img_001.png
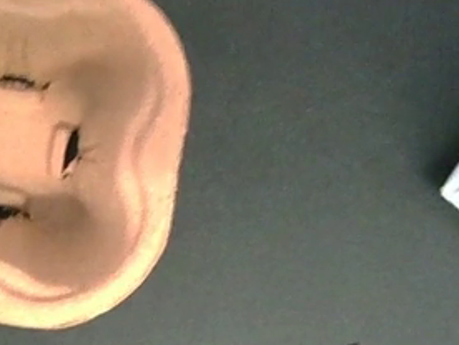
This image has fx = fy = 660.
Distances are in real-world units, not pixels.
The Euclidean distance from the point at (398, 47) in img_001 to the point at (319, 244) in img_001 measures 86 mm.
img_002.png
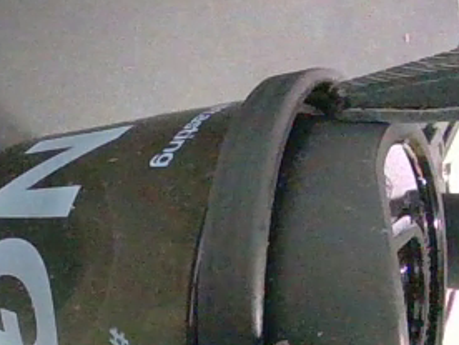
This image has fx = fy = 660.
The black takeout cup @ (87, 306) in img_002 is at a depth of 118 mm.
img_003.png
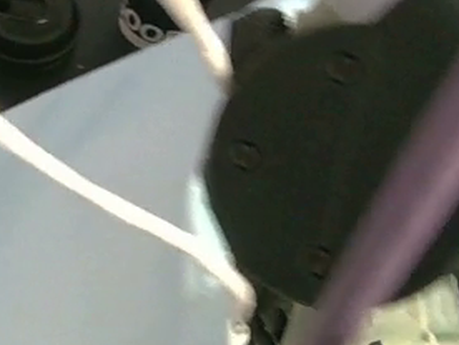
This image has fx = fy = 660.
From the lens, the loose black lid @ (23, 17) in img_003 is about 483 mm away.
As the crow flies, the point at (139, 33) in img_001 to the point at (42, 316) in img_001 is 86 mm.
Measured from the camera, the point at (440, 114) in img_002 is 114 mm away.
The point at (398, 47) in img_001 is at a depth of 276 mm.
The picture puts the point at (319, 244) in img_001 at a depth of 263 mm.
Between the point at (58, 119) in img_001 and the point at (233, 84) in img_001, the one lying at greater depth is the point at (233, 84) in img_001.
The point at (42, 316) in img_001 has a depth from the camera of 179 mm.
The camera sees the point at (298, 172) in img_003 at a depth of 136 mm.
